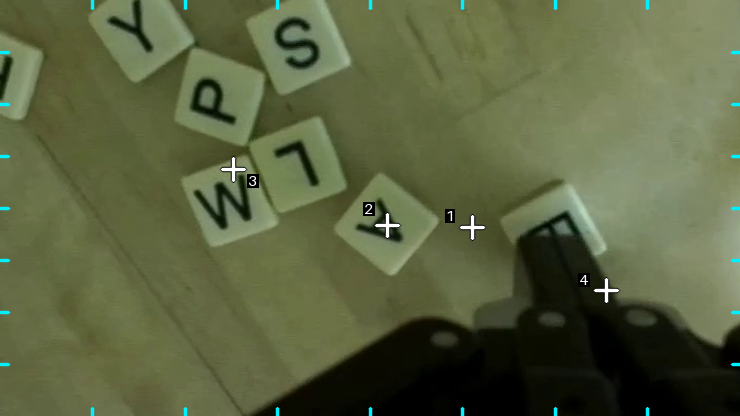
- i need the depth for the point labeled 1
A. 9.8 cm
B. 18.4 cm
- B. 18.4 cm
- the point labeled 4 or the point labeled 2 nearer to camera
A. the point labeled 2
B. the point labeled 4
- B. the point labeled 4
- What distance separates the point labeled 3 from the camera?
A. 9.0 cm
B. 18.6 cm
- B. 18.6 cm
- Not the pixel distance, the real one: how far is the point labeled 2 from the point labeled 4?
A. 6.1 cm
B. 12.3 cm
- A. 6.1 cm
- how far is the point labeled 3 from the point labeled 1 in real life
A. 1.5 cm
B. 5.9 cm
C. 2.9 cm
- B. 5.9 cm
